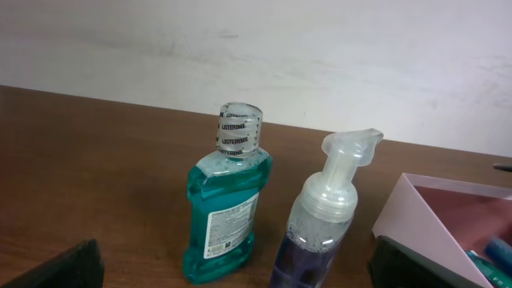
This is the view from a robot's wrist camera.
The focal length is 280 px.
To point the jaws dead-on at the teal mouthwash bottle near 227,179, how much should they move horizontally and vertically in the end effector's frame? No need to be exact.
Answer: You'd move 0.01 m to the left and 0.03 m down.
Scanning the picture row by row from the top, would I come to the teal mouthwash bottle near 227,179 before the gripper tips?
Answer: Yes.
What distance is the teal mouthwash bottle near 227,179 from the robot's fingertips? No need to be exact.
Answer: Around 0.11 m, I'd say.
